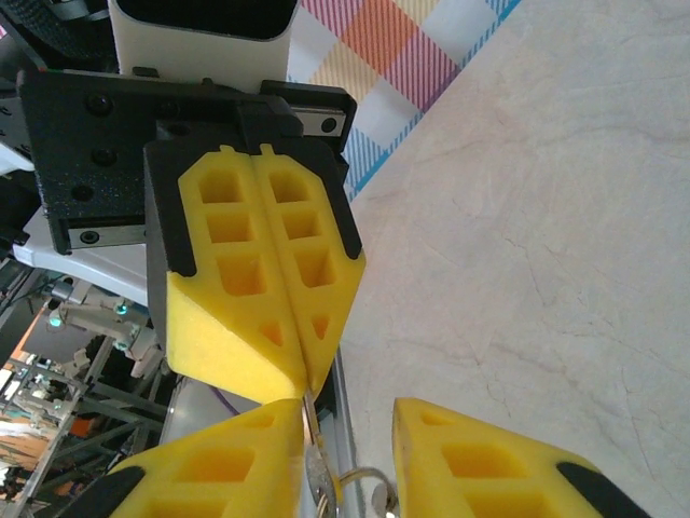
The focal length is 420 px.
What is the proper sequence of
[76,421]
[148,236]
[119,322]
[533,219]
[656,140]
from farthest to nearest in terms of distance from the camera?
1. [76,421]
2. [119,322]
3. [533,219]
4. [656,140]
5. [148,236]

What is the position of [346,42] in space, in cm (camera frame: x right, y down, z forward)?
(1.0, -32.8, 63.5)

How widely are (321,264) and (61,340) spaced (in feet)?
14.177

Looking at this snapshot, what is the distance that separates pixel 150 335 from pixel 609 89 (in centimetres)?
136.1

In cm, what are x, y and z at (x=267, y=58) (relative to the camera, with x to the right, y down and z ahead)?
(-2.3, -6.5, 13.7)

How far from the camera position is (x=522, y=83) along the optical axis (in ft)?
1.558

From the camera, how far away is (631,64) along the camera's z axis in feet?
1.168

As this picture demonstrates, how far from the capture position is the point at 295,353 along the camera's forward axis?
3.72 inches

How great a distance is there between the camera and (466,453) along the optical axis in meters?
0.071

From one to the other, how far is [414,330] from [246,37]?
334 millimetres

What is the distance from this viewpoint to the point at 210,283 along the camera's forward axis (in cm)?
9.3

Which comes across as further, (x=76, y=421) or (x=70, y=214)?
(x=76, y=421)

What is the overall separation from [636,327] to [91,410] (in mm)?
3816

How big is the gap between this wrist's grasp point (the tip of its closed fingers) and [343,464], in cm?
35.3

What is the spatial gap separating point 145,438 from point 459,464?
394.9cm

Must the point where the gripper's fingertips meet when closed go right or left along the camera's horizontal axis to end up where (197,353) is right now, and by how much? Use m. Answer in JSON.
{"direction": "left", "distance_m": 0.035}

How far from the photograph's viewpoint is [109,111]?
0.369 ft

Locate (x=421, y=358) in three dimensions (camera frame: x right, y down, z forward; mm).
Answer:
(74, 90, 388)

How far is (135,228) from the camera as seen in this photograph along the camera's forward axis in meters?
0.148

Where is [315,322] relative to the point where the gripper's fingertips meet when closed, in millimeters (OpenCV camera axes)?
(-7, -20, 9)

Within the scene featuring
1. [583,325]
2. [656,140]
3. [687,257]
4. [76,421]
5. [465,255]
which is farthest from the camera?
[76,421]

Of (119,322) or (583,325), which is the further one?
(119,322)

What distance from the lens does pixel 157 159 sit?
0.334 ft

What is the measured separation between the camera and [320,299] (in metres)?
0.103

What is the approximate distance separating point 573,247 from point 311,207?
0.270 metres

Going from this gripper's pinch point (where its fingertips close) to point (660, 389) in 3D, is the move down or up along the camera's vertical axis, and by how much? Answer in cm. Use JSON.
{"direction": "down", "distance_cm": 3.4}

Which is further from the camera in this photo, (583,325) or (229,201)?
(583,325)
